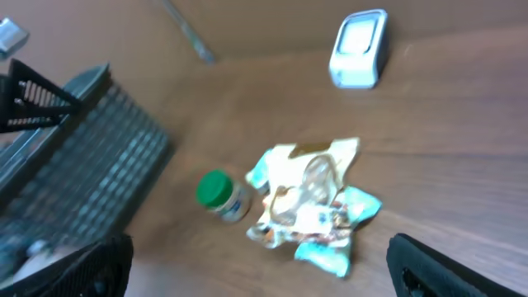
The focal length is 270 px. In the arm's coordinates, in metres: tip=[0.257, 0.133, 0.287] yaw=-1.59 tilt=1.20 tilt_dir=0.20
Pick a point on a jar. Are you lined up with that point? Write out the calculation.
Jar: pixel (223, 195)
Where the gripper would land if lowered straight down: below the image
Gap right in the image ≈ -0.204 m
Gap up in the image ≈ 0.198 m
Image right, in the arm's axes = (cos(yaw), sin(yaw)) = (cos(-1.59), sin(-1.59)) = (-0.019, -1.000)
Image up, in the arm's axes = (-sin(yaw), cos(yaw)) = (1.000, -0.019)
Move = gap right * image right + gap up * image up = -0.204 * (-0.019, -1.000) + 0.198 * (1.000, -0.019) = (0.202, 0.200) m
New position = tip + move = (0.257, 0.133) + (0.202, 0.200) = (0.459, 0.333) m
Distance to move = sqrt(0.202^2 + 0.200^2) = 0.284 m
Lined up (within 0.02 m)? 0.284 >= 0.02, so no
